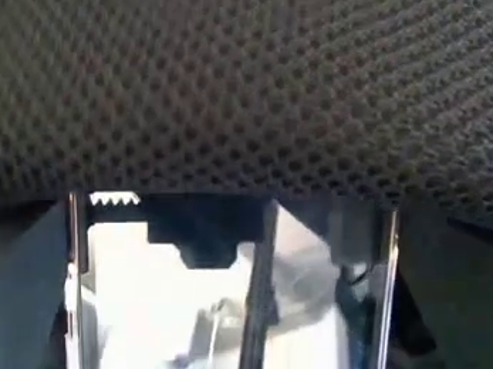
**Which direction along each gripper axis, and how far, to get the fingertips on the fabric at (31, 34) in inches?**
Left: 1.5 inches; up: 1.7 inches; back: 0.6 inches.

